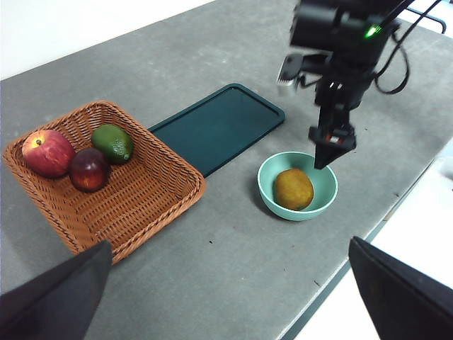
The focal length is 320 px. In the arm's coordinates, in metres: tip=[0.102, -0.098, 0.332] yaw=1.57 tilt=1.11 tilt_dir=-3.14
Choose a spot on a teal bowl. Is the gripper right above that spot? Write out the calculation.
Teal bowl: pixel (322, 180)
Where the gripper would land: below the image
Error right in the image ≈ 0.142 m
Error up in the image ≈ 0.278 m
Image right, in the arm's axes = (cos(yaw), sin(yaw)) = (cos(1.57), sin(1.57)) = (0.001, 1.000)
Image up, in the arm's axes = (-sin(yaw), cos(yaw)) = (-1.000, 0.001)
Move = error right × image right + error up × image up = 0.142 × (0.001, 1.000) + 0.278 × (-1.000, 0.001) = (-0.278, 0.142) m
Goal = tip + move = (0.102, -0.098) + (-0.278, 0.142) = (-0.176, 0.044) m
Length of the move = √((-0.278)² + 0.142²) = 0.312 m
Lined up (within 0.02 m)? 0.312 ≥ 0.02, so no
